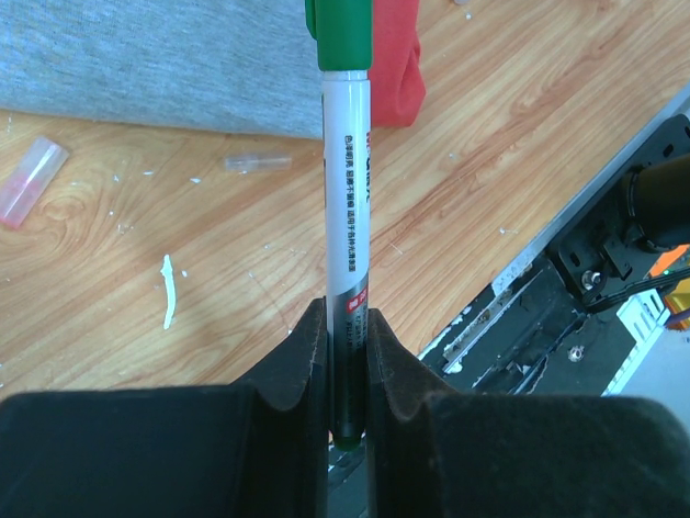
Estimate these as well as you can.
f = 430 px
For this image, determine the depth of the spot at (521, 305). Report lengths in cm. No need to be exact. Around 28 centimeters.
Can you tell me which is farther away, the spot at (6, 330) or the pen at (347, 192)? The spot at (6, 330).
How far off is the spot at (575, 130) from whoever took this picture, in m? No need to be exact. Around 0.31 meters.
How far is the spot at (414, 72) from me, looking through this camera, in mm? Around 233 millimeters.
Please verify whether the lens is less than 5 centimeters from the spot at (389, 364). No.
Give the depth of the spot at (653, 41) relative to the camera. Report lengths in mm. Around 360 millimeters.
